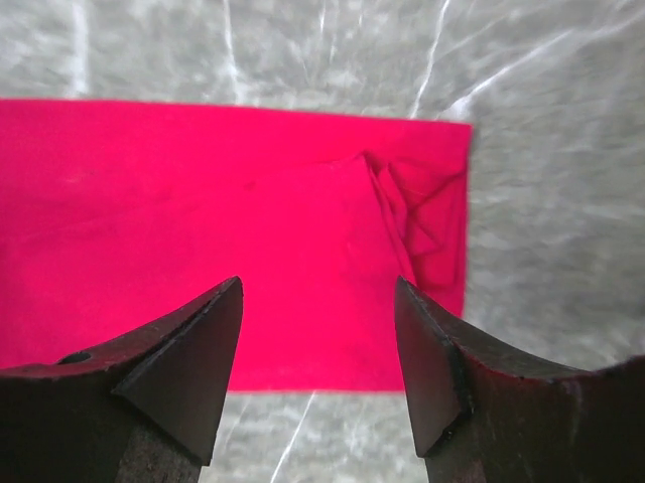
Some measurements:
(1) Based on this photo, what's the distance between the surface at <247, 444> and the surface at <79, 464>? (Unit: inches) Answer in JSON.
Solution: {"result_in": 9.7}
(2) what depth is the surface at <21, 212> at
(Unit: inches) Answer in JSON.
Solution: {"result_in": 11.3}
(3) The surface at <282, 421>: more than 20 inches from the lens or not? Answer in JSON.
Solution: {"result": false}
(4) What is the direct line distance between the surface at <150, 262> and the surface at <282, 421>? (Unit: inches) Answer in JSON.
Solution: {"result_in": 5.7}
(5) Camera-to-surface at <625, 186> range? (Unit: inches) Answer in JSON.
Solution: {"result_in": 9.5}
(6) Depth reading at the surface at <247, 444>? (Unit: inches) Answer in JSON.
Solution: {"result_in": 11.0}
(7) Is the surface at <618, 325> in front of the surface at <79, 464>, as seen from the camera? Answer in JSON.
Solution: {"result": false}
(8) Camera distance of the surface at <150, 262>? (Unit: inches) Answer in JSON.
Solution: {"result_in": 10.9}
